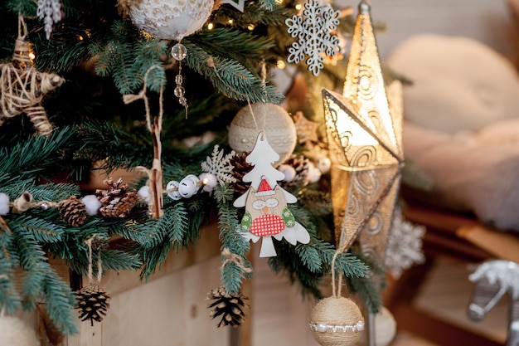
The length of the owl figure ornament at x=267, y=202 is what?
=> 12.2 cm, roughly.
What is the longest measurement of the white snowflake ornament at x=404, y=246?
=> That's around 9.8 cm.
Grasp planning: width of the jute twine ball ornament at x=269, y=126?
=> Something like 7.1 cm.
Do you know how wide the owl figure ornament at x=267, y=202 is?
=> It measures about 6.1 cm.
